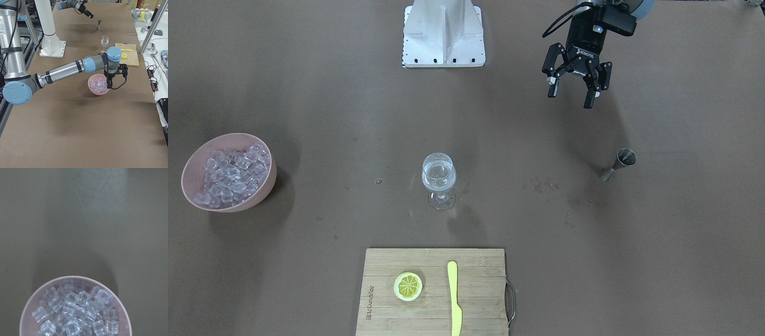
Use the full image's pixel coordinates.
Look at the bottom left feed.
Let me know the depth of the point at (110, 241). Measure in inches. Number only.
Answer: 15.1
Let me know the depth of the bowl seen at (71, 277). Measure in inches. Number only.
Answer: 11.7
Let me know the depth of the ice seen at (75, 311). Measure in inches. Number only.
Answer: 12.6
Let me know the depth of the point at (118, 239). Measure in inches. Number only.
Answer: 15.1
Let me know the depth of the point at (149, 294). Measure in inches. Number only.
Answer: 14.7
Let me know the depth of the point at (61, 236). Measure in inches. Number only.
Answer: 15.5
